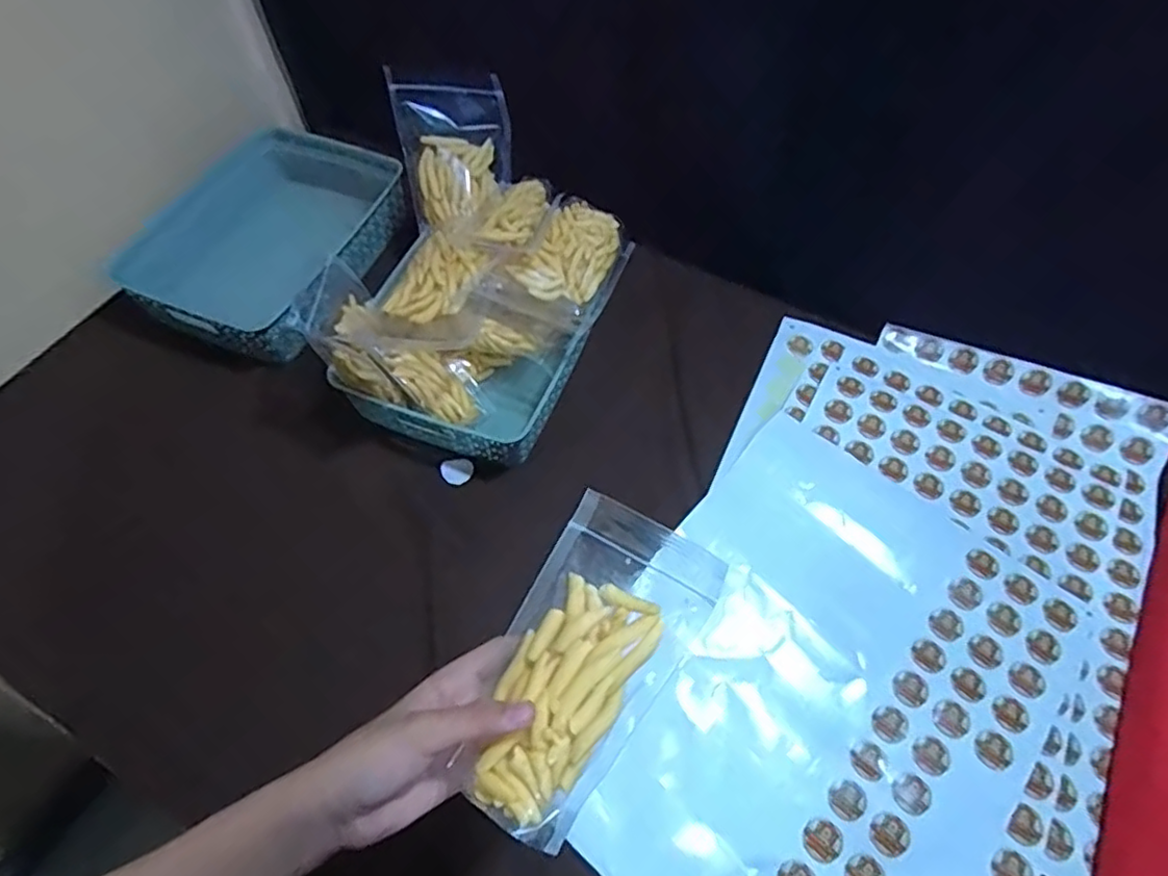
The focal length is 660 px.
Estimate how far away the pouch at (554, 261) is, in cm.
74.6
